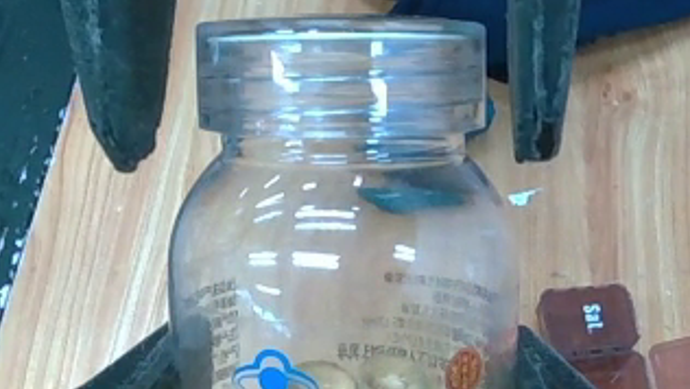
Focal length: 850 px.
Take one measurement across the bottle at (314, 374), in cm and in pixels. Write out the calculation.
True span ≈ 4.5 cm
Opposite edges: (180, 374), (512, 374)
Span in the image = 512 − 180 = 332 px
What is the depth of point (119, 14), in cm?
10.4
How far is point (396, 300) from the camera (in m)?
0.10
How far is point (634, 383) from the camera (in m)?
0.35
